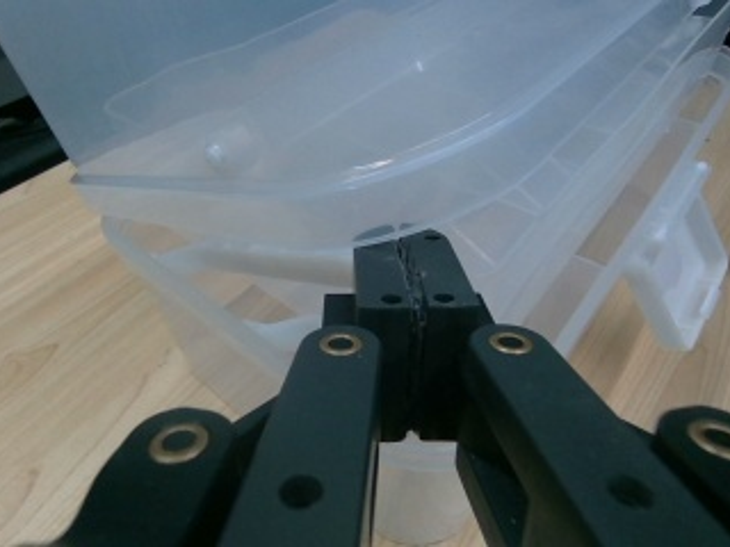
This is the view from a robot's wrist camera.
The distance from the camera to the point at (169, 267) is 19.6cm.
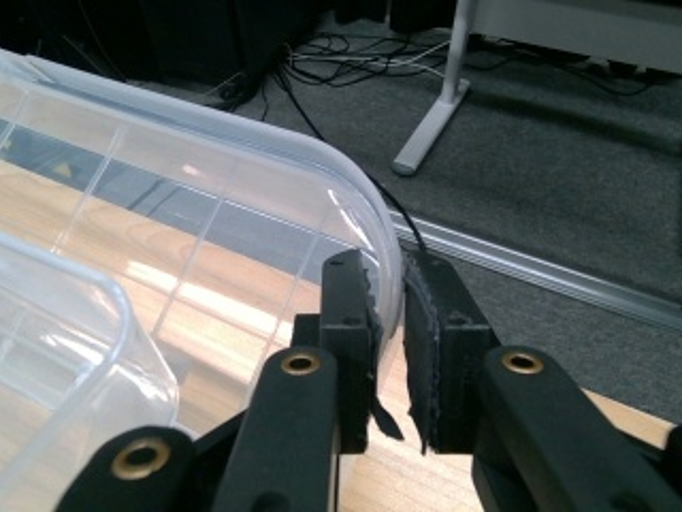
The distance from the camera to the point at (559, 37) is 125.2cm.
